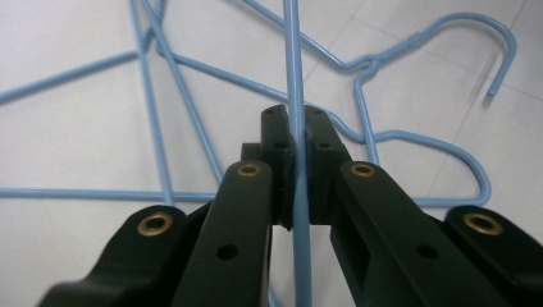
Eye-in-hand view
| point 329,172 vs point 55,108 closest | Point 329,172. |
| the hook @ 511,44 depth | 16.8 centimeters. |
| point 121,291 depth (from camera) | 4.5 centimeters. |
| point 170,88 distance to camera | 17.7 centimeters. |
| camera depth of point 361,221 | 6.6 centimeters. |
